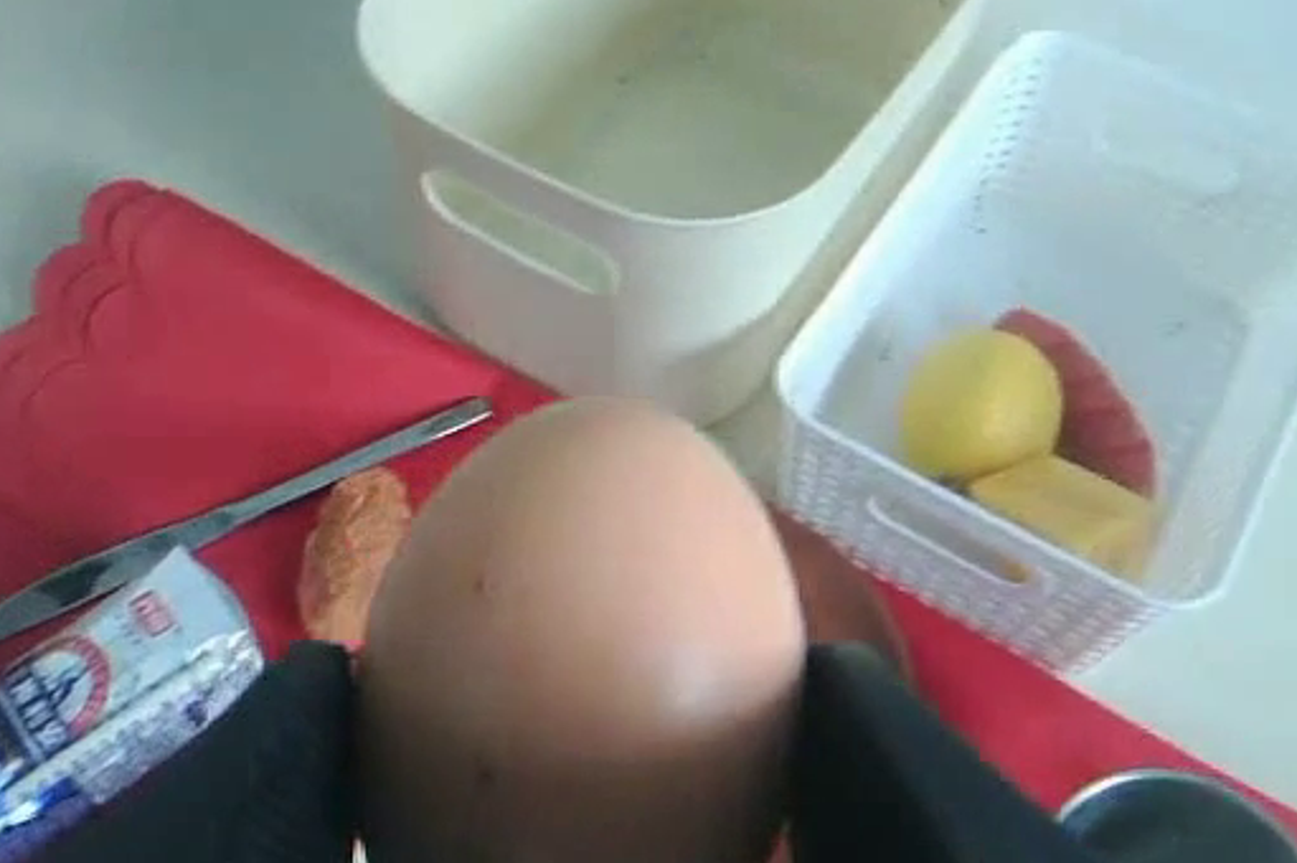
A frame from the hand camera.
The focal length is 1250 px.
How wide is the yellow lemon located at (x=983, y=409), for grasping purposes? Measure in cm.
About 5.6 cm.

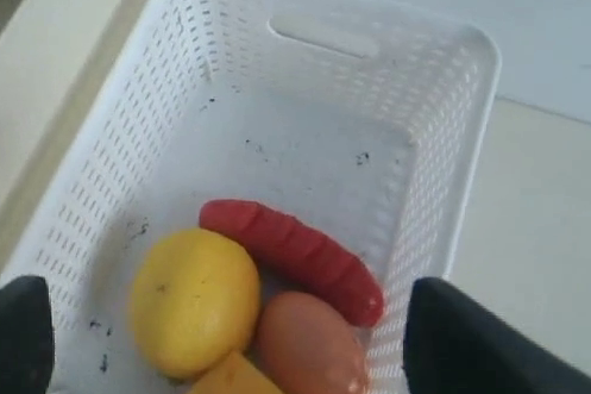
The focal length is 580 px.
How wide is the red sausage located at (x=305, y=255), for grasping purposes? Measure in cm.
About 2.5 cm.

